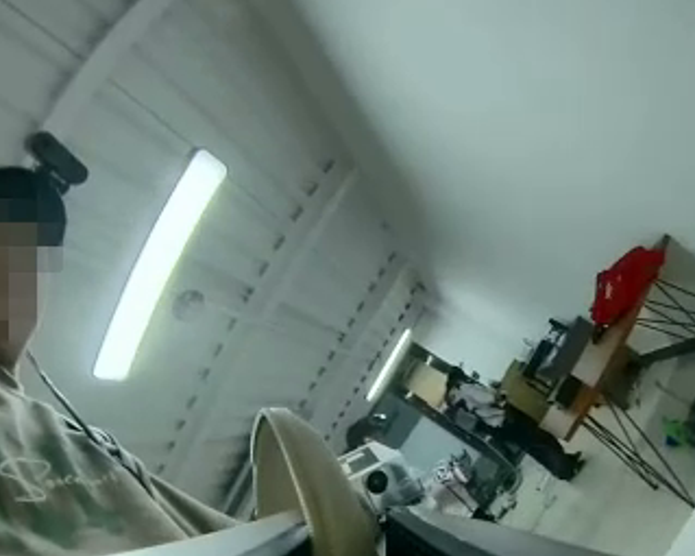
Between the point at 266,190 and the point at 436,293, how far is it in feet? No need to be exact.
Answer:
10 feet
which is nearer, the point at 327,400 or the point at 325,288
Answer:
the point at 325,288
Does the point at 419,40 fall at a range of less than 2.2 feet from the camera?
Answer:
no
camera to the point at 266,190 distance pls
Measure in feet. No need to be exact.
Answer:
7 feet
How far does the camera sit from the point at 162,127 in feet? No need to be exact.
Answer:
5 feet
